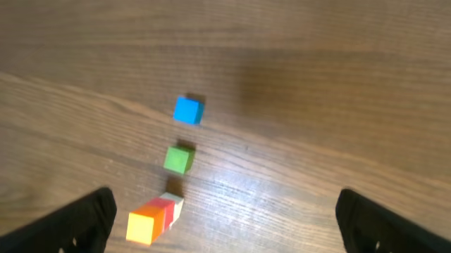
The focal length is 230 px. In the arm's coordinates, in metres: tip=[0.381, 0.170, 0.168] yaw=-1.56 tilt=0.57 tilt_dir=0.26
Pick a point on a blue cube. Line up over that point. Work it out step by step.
Blue cube: pixel (188, 110)
Going straight down, the gripper lands at: (249, 162)
Offset right in the image ≈ -0.073 m
Offset up in the image ≈ 0.061 m
Image right, in the arm's axes = (cos(yaw), sin(yaw)) = (cos(-1.56), sin(-1.56)) = (0.011, -1.000)
Image up, in the arm's axes = (-sin(yaw), cos(yaw)) = (1.000, 0.011)
Move = offset right × image right + offset up × image up = -0.073 × (0.011, -1.000) + 0.061 × (1.000, 0.011) = (0.060, 0.074) m
New position = tip + move = (0.381, 0.170) + (0.060, 0.074) = (0.441, 0.244) m
Length of the move = √(0.060² + 0.074²) = 0.095 m
Lined up before moving (within 0.02 m)? 0.095 ≥ 0.02, so no
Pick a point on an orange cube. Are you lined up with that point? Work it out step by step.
Orange cube: pixel (141, 226)
Going straight down, the gripper lands at: (249, 162)
Offset right in the image ≈ -0.100 m
Offset up in the image ≈ -0.061 m
Image right, in the arm's axes = (cos(yaw), sin(yaw)) = (cos(-1.56), sin(-1.56)) = (0.011, -1.000)
Image up, in the arm's axes = (-sin(yaw), cos(yaw)) = (1.000, 0.011)
Move = offset right × image right + offset up × image up = -0.100 × (0.011, -1.000) + (-0.061) × (1.000, 0.011) = (-0.062, 0.099) m
New position = tip + move = (0.381, 0.170) + (-0.062, 0.099) = (0.319, 0.269) m
Length of the move = √((-0.062)² + 0.099²) = 0.117 m
Lined up (within 0.02 m)? 0.117 ≥ 0.02, so no
